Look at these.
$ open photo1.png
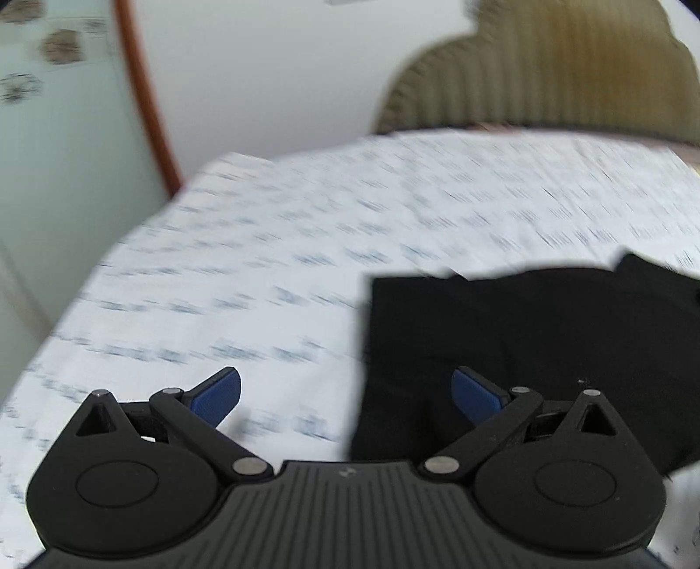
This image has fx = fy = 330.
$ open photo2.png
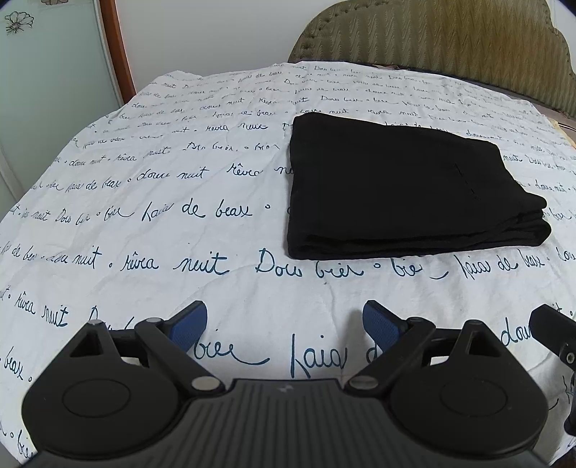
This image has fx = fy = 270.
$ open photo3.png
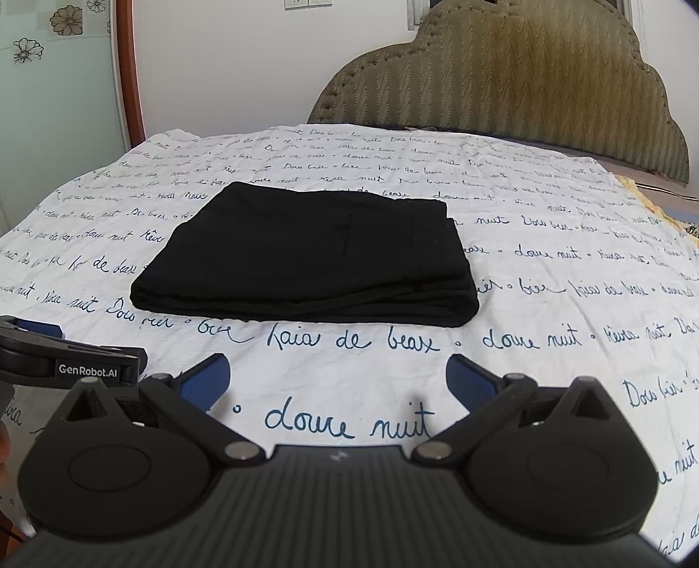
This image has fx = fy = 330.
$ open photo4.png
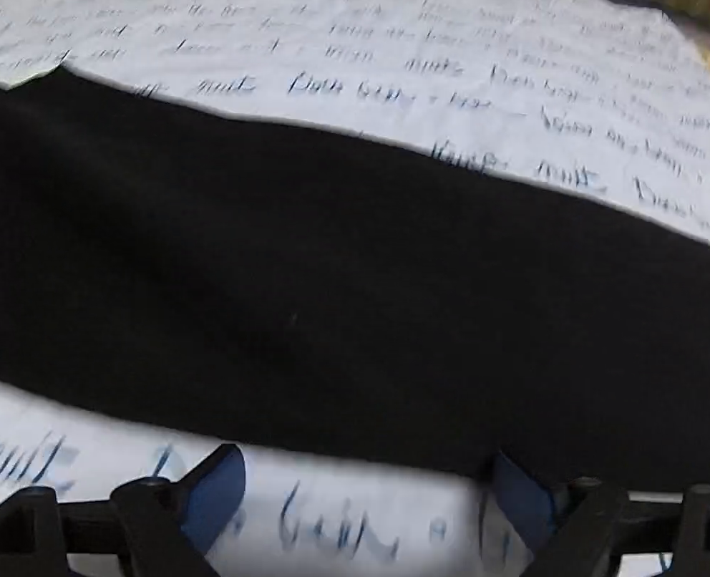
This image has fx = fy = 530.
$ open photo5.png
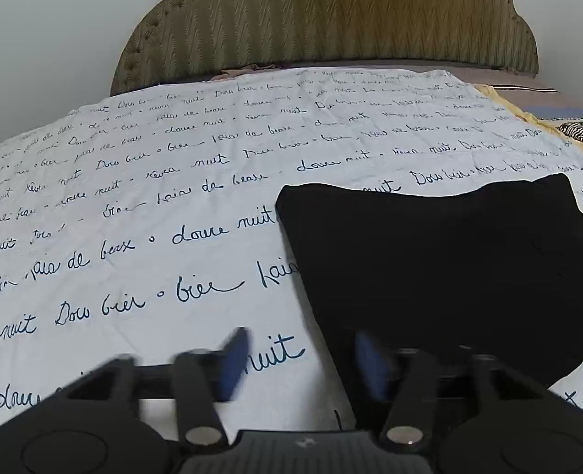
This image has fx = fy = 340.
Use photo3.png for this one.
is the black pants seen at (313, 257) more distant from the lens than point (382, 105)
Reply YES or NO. NO
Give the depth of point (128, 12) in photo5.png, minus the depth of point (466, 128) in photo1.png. -16.7 centimetres
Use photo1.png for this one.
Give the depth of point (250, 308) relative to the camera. 30.5 centimetres
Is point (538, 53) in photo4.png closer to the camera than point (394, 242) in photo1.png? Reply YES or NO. NO
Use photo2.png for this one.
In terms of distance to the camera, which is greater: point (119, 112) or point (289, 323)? Point (119, 112)
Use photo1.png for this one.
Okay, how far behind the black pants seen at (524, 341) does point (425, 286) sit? 6.3 centimetres
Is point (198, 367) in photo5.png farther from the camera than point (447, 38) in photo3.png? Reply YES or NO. NO
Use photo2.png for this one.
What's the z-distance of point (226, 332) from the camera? 16.2 centimetres
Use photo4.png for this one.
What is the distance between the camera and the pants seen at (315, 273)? 20.9 centimetres
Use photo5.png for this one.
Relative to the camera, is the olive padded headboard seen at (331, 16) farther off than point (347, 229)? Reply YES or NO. YES
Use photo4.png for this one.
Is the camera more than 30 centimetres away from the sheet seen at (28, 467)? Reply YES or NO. NO
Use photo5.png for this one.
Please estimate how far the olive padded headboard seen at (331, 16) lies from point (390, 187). 96.7 centimetres
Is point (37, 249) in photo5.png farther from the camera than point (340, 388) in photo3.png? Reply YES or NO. YES
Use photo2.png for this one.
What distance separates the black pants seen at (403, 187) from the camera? 22.4 centimetres
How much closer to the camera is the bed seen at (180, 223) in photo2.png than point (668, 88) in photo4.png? 21.6 centimetres
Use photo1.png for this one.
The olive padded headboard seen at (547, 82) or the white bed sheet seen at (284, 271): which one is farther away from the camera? The olive padded headboard
